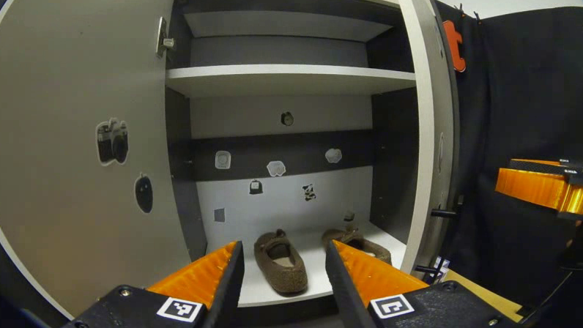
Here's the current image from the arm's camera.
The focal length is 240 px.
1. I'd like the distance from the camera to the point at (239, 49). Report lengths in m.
0.500m.
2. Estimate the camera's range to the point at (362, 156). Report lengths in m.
0.627m.
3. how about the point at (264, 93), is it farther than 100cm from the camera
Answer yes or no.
No
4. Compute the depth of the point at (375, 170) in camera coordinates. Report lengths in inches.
The camera is 24.8in from the point at (375, 170).
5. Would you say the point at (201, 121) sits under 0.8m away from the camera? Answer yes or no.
Yes
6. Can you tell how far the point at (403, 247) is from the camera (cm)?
The point at (403, 247) sits about 50.3cm away.
